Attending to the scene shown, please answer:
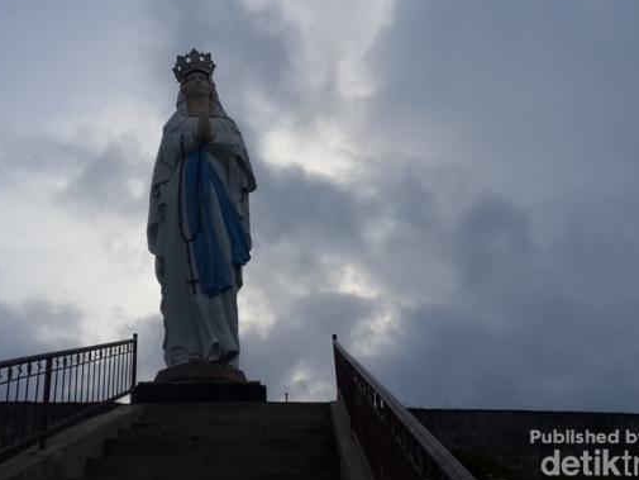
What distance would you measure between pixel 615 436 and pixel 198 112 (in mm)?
6677

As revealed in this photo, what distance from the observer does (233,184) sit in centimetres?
1076

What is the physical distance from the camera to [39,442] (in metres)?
5.92

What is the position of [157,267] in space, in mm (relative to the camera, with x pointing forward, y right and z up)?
(10577, -2295, -395)

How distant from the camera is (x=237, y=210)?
10588 millimetres

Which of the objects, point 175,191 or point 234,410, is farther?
point 175,191

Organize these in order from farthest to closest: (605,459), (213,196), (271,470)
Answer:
(213,196) → (605,459) → (271,470)

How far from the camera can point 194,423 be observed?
7577 mm

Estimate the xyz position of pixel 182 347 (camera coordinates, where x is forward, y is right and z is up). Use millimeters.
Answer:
(9899, -1805, -1419)

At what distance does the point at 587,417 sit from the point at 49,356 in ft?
17.8

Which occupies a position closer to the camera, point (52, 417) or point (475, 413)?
point (52, 417)

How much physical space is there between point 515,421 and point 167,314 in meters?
4.65

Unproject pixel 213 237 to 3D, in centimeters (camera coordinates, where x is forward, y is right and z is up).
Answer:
(1022, -145, 3)

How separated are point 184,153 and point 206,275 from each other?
1.79m

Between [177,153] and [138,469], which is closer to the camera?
[138,469]

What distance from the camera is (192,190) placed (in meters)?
10.3

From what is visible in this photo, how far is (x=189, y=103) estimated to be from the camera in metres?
10.8

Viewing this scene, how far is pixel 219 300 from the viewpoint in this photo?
1002 centimetres

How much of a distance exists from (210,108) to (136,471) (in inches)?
232

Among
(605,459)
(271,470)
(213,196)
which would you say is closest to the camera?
(271,470)

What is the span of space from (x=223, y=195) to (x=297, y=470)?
494 cm

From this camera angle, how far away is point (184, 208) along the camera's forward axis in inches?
405

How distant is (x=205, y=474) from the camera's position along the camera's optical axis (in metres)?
6.25
